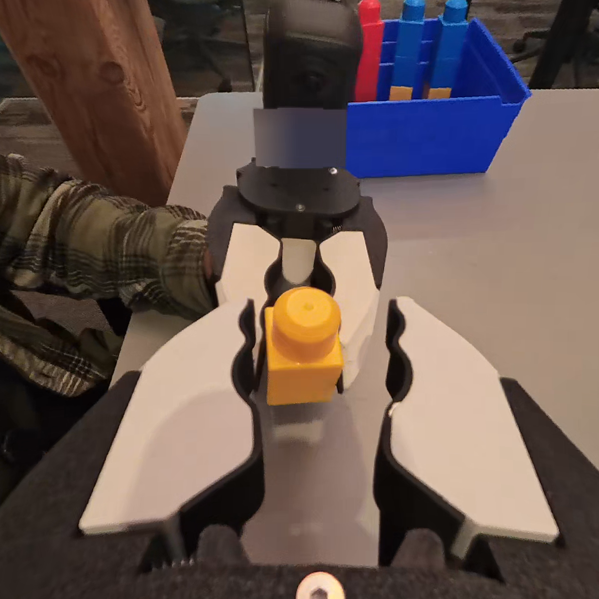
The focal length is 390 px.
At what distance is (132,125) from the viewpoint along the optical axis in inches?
28.79

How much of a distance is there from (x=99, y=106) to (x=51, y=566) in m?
0.80

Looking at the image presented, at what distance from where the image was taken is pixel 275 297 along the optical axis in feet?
0.80

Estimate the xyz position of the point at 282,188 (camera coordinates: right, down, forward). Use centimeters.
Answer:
(-0.8, -6.3, 23.4)

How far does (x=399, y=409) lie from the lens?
80 millimetres

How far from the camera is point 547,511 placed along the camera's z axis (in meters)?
0.06

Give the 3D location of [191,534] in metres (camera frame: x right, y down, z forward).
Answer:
(-0.017, 0.039, 0.063)

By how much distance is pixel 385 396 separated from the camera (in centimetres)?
33.1

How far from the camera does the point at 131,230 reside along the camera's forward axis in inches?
14.07

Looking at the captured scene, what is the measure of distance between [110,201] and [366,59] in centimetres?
38.1

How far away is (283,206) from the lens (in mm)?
224

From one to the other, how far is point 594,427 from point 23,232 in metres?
0.53

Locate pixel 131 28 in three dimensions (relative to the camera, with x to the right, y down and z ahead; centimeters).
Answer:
(-26.2, -42.4, 67.6)

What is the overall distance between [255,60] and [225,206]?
8.448 ft

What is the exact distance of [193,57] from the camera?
7.893ft

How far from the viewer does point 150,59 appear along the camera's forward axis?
2.451 ft
